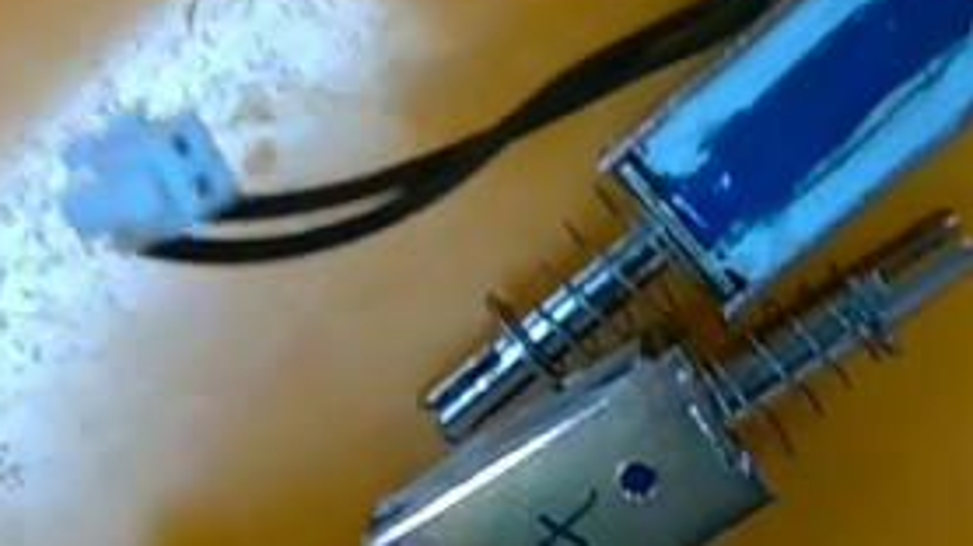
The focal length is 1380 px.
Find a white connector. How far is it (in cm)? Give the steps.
Location: (134, 180)
Opposite edges: (67, 218), (215, 144)
Apparent size = √((215 − 67)² + (218 − 144)²) = 165 px
Actual size ≈ 1.5 cm
Distance from the camera = focal length × actual size ÷ apparent size = 1380 × 1.5 ÷ 165 = 12.5 cm
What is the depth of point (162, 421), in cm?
12.2
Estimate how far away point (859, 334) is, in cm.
10.6
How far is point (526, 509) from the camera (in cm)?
10.4
